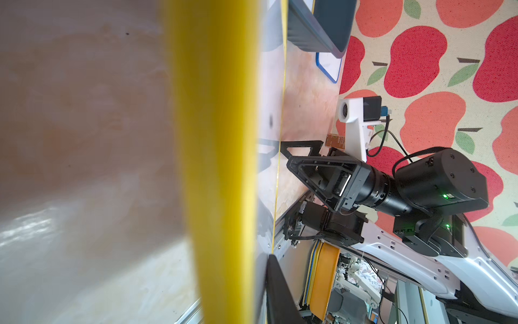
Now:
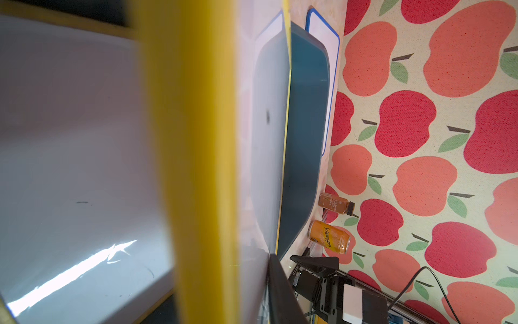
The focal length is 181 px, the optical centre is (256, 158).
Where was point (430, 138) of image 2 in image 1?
[440, 73]
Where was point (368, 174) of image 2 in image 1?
hidden
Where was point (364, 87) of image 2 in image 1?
[376, 27]
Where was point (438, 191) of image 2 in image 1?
[446, 129]
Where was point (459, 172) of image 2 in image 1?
[467, 105]
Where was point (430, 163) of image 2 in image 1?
[439, 100]
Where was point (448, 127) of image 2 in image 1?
[458, 59]
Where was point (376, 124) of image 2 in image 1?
[387, 65]
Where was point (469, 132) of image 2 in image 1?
[479, 61]
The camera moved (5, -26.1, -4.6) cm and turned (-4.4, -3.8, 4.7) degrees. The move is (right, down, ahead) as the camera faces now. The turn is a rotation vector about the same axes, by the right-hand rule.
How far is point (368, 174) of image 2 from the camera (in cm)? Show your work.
Match in image 1: hidden, so can't triangulate
Depth ≈ 63.9 cm
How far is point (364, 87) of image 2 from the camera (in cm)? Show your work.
Match in image 1: (376, 27)
Lens distortion: small, but non-square pixels can throw off triangulation
Depth ≈ 57.5 cm
